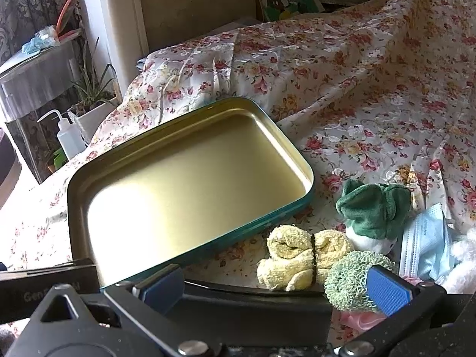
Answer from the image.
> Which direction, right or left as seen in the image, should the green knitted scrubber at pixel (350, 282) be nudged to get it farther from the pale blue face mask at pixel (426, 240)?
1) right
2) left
2
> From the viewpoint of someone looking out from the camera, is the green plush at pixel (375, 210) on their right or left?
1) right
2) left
1
